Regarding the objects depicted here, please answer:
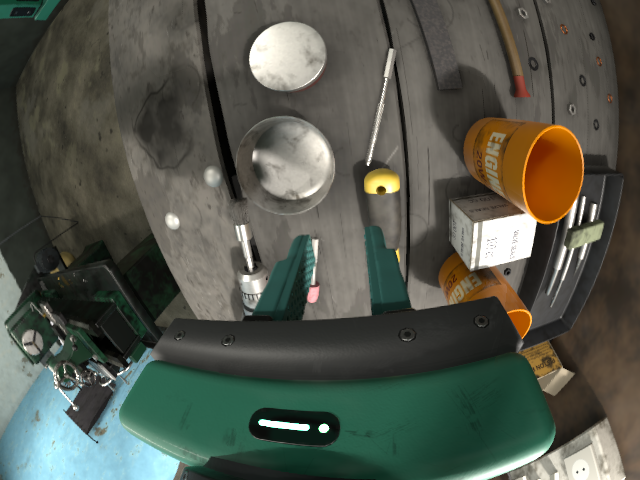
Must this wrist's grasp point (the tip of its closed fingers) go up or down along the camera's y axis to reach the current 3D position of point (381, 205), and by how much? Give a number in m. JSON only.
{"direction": "up", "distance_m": 0.033}

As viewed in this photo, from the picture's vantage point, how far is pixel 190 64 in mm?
179

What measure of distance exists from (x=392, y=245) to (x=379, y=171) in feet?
0.24

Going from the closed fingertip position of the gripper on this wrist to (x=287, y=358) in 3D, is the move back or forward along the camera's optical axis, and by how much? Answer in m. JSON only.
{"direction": "back", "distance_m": 0.097}

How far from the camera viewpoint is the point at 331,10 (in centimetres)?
14.8

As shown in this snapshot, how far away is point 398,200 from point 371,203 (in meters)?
0.02

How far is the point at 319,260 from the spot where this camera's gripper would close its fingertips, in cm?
12.5

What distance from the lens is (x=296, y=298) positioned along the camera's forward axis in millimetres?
108

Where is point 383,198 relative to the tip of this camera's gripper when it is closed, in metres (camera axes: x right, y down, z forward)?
(0.043, -0.038, 0.048)

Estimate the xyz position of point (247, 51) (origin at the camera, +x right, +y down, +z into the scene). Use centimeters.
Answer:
(-6.9, -18.0, 17.3)

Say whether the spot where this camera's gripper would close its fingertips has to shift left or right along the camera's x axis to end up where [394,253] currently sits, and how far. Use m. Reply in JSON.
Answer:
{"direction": "right", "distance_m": 0.023}

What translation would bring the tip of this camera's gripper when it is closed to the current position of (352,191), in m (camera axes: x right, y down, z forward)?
(0.020, -0.050, 0.080)

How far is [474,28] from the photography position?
133 mm

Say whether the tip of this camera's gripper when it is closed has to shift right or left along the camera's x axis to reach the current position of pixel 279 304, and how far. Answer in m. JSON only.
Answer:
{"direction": "left", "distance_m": 0.029}

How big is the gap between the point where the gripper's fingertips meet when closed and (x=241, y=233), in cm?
11.4

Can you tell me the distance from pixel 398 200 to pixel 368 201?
0.03 metres

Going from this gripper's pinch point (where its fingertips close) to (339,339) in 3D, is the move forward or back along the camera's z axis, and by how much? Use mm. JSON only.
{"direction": "back", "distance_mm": 94}

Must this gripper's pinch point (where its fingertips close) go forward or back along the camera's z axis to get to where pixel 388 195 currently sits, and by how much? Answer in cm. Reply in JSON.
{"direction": "forward", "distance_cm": 4.6}

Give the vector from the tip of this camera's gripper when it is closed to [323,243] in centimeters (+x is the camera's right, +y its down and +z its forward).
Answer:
(-0.8, 0.1, 11.2)

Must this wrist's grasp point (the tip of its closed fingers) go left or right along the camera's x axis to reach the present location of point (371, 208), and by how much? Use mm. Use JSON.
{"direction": "right", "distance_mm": 34}
